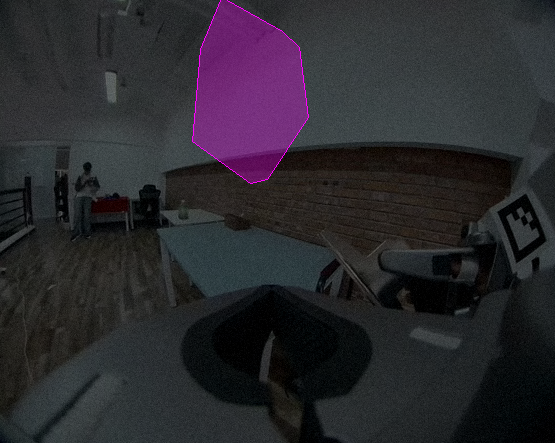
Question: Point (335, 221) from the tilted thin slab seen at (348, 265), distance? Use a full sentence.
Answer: The distance separating point (335, 221) and the tilted thin slab seen at (348, 265) is roughly 85.6 cm.

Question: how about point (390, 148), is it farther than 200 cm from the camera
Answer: No.

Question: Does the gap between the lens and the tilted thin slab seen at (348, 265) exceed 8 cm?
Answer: Yes.

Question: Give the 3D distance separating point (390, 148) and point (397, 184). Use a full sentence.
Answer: The segment joining point (390, 148) and point (397, 184) has a length of 21.0 cm.

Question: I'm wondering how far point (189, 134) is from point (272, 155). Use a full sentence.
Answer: In the real scene, point (272, 155) and point (189, 134) are separated by 178.1 cm, point to point.

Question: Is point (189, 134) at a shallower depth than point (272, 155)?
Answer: No.

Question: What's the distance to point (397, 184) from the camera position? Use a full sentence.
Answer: From the viewpoint of this photo, point (397, 184) is 73.2 cm away.

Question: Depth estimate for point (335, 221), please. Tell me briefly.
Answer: The depth at point (335, 221) is 98.5 cm.

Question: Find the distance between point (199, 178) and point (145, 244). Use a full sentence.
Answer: The actual distance between point (199, 178) and point (145, 244) is close to 161.5 cm.

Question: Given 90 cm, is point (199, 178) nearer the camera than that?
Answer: No.

